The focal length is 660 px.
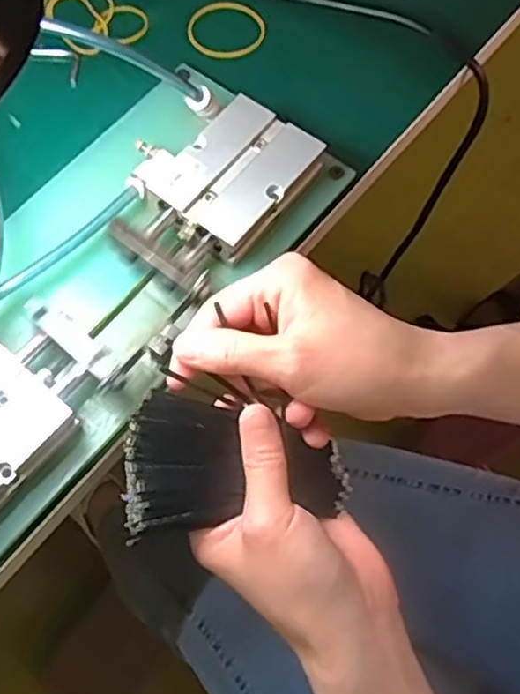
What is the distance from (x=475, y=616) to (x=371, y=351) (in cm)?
29.3

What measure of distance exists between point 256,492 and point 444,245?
1072 mm

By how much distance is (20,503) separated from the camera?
27.8cm

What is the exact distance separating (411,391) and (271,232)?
104mm

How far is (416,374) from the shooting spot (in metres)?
0.29

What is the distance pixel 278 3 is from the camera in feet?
1.33

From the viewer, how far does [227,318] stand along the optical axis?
295mm

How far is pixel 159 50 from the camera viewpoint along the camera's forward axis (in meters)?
0.39

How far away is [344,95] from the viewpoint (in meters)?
0.39

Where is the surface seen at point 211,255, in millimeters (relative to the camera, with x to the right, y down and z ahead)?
(-26, -45, 326)

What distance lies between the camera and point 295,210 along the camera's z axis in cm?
34.0

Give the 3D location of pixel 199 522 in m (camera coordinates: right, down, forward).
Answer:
(-0.028, 0.077, 0.293)

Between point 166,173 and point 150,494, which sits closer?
point 150,494

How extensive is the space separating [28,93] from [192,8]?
114 millimetres

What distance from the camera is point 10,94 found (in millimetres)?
369

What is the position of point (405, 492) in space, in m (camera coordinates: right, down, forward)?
(0.106, 0.109, 0.517)

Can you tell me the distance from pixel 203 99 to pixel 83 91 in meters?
0.09

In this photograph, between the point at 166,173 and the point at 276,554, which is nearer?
the point at 276,554

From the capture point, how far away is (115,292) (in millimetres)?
314

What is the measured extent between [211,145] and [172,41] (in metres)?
0.11
